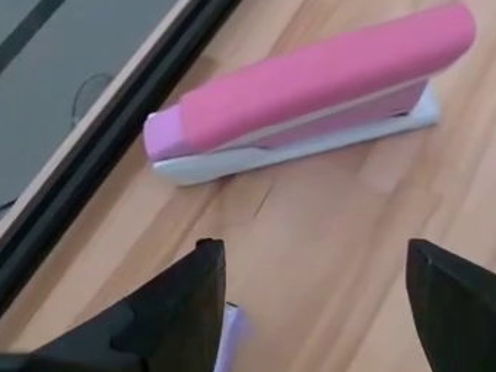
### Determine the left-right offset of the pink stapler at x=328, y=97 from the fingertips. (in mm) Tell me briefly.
About 14 mm to the right.

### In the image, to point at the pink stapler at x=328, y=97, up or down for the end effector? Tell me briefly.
Camera frame says up.

